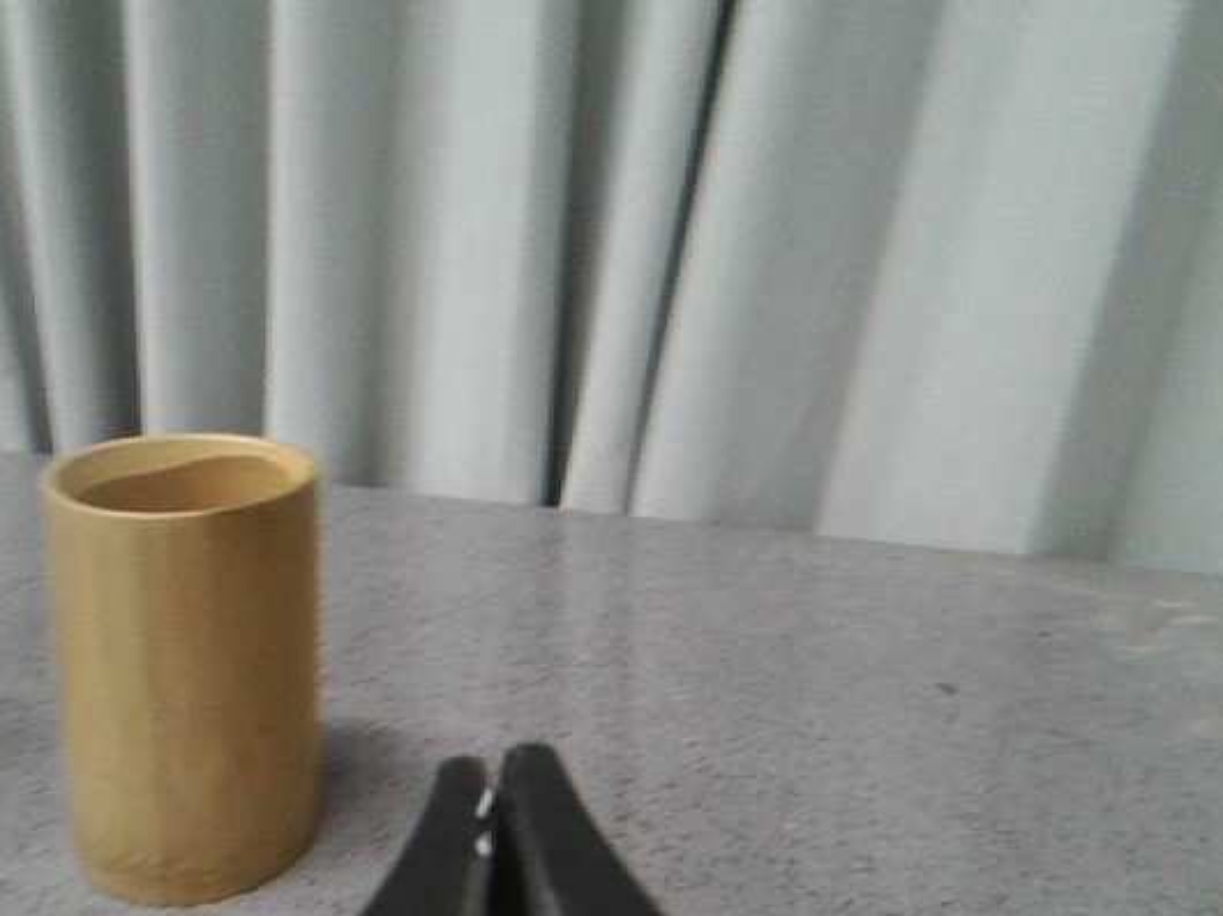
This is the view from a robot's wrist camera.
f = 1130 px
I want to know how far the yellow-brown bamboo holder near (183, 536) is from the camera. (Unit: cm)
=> 30.9
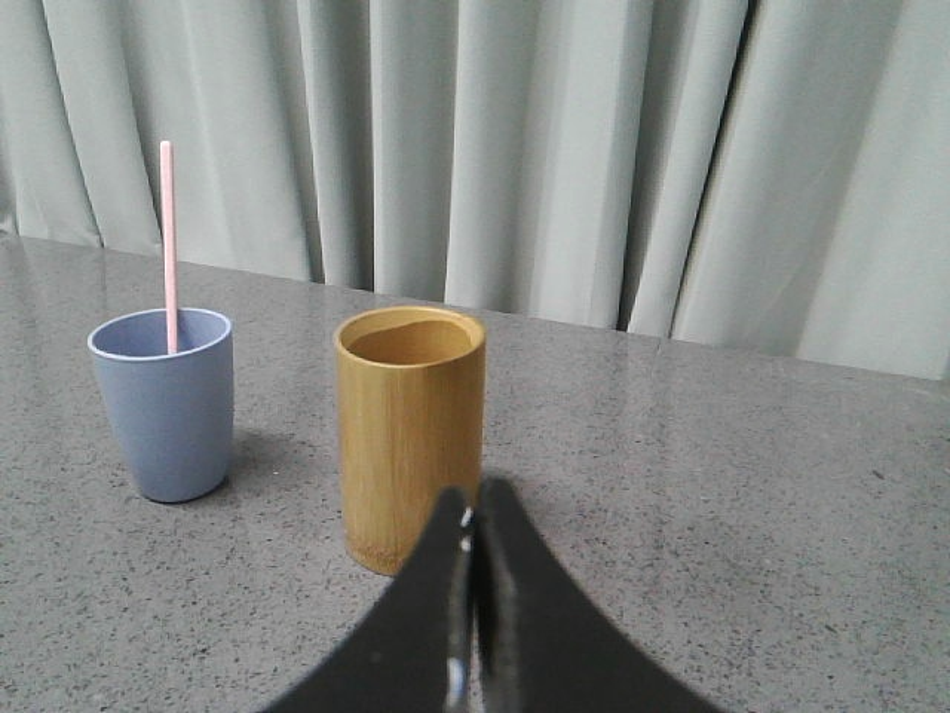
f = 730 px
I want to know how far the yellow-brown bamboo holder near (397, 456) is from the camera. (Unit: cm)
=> 36.7
